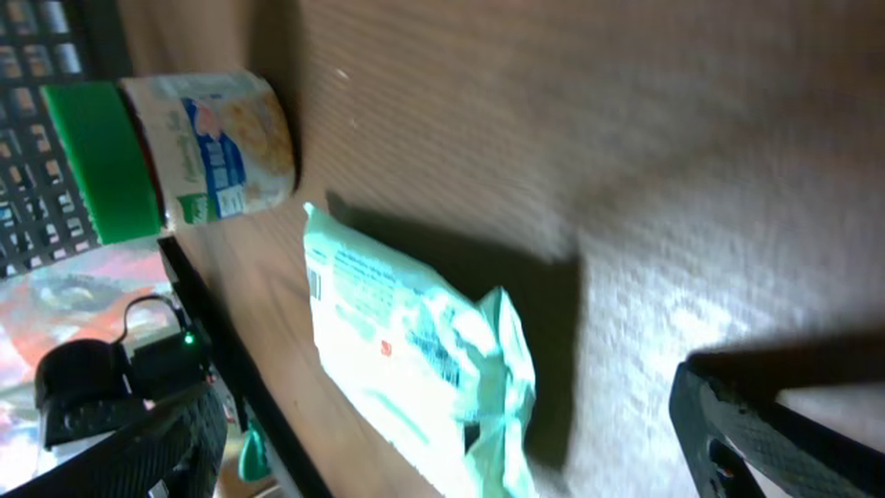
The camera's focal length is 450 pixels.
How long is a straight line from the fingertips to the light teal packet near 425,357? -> Roughly 3.3 cm
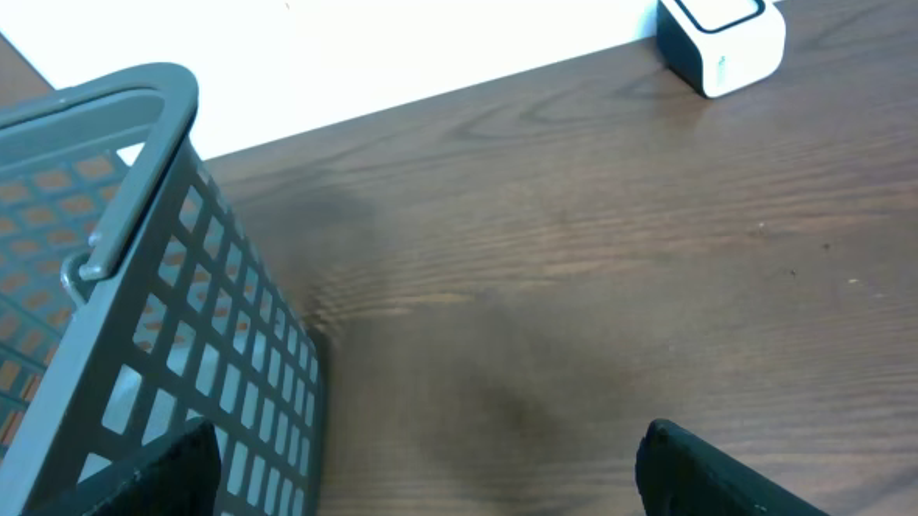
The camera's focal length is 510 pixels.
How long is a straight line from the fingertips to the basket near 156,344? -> Roughly 17.2 cm
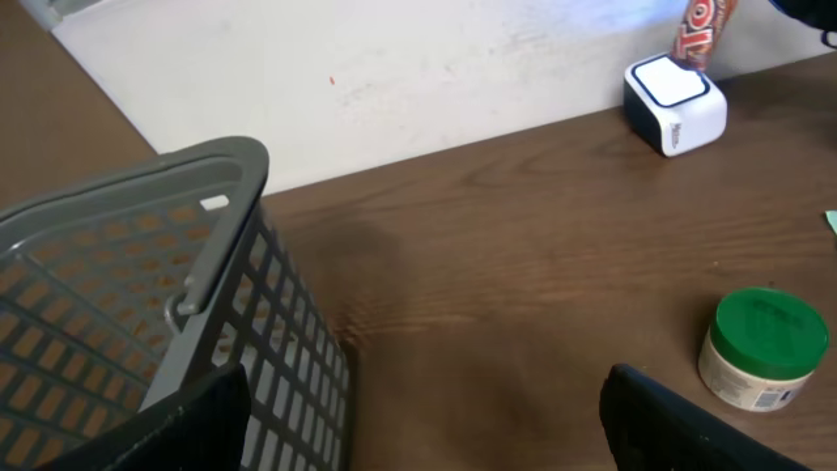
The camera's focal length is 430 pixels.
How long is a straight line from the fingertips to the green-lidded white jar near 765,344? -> Roughly 32.1 cm
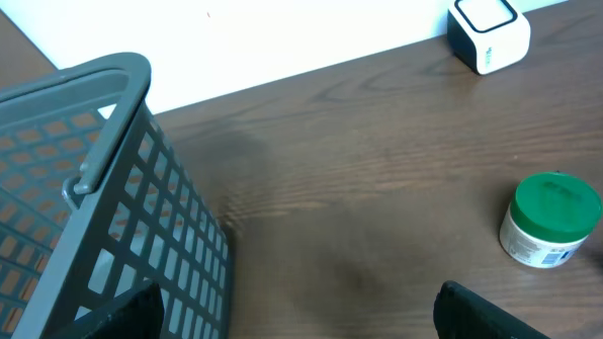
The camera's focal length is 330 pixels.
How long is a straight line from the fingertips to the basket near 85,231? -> Roughly 13.7 cm
